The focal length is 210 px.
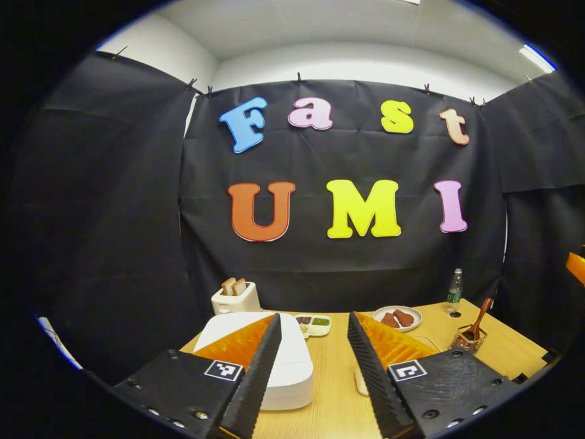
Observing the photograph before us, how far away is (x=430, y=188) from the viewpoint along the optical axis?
0.78 metres

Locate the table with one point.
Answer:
(335,402)

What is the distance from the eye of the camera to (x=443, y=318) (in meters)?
0.52

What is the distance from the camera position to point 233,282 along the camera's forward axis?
65.4 centimetres

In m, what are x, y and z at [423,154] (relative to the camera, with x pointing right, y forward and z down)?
(0.602, 0.774, -0.359)

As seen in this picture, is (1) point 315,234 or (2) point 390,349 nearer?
(2) point 390,349

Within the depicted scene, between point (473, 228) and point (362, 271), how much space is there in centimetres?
61.2

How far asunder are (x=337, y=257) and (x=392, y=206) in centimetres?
34.2

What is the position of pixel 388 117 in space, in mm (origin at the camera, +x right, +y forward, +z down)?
(446, 808, -576)

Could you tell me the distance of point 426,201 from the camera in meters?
0.78

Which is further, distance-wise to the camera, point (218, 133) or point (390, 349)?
point (218, 133)

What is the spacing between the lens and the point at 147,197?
2.233 ft

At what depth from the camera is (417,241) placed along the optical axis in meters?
0.78

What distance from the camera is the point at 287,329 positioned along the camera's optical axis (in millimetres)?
412

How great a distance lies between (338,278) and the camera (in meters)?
0.81

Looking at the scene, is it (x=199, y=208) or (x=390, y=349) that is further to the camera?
(x=199, y=208)

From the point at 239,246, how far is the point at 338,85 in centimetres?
103.0

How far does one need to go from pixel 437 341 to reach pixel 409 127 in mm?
1041
